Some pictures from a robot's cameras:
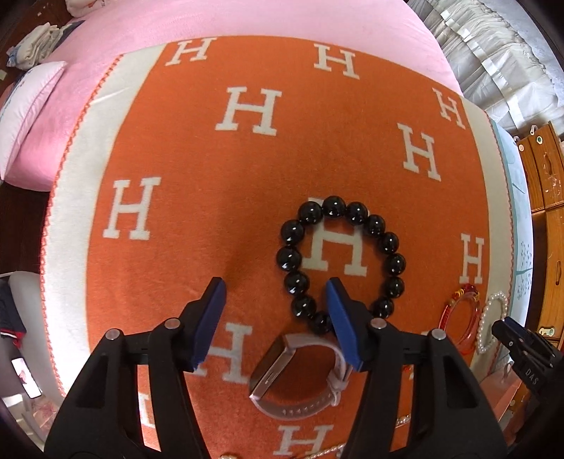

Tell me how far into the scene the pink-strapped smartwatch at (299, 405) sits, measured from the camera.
10.5 cm
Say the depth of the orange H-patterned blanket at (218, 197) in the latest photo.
12.7 cm
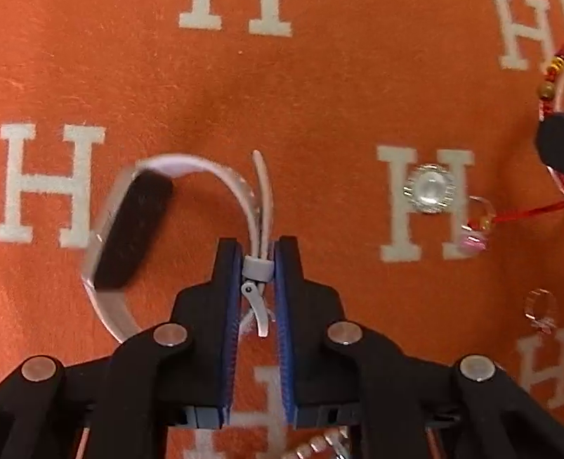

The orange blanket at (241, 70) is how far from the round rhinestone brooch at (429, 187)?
9.0 cm
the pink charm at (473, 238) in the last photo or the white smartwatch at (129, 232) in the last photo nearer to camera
the white smartwatch
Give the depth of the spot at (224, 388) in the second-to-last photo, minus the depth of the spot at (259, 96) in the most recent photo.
-5.3 cm
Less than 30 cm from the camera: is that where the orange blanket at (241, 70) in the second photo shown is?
yes
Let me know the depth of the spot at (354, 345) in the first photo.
6.8 cm
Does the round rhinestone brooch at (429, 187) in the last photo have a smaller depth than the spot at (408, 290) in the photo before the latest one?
no
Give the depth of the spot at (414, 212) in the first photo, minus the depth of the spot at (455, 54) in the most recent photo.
-3.4 cm
